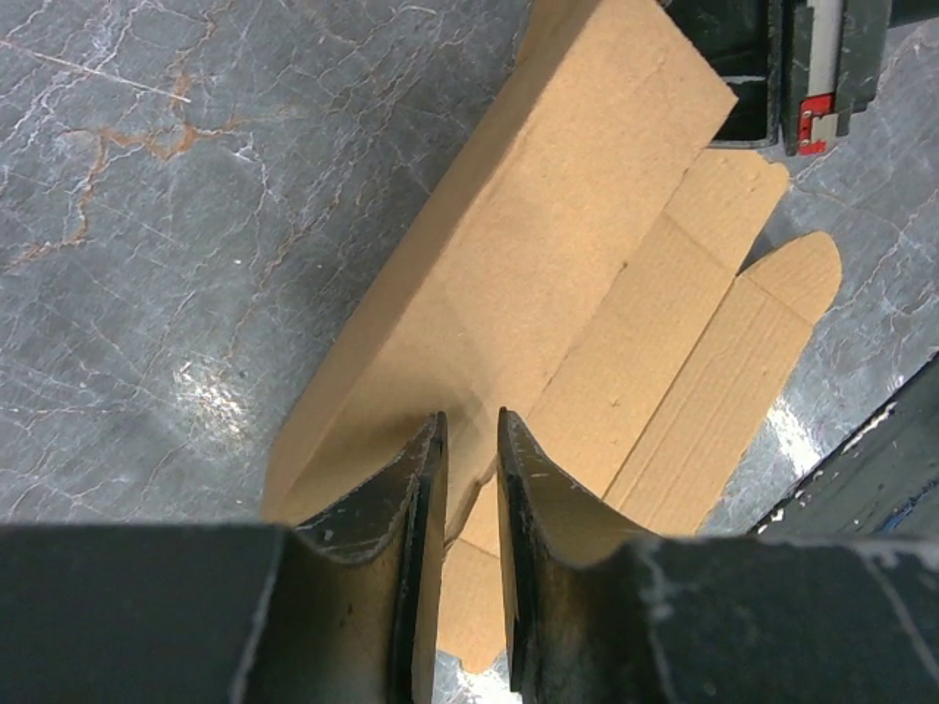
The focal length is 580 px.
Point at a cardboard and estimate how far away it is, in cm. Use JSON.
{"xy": [578, 154], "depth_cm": 15.2}
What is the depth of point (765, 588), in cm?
3.2
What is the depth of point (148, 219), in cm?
20.1
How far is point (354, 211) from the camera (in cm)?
22.0
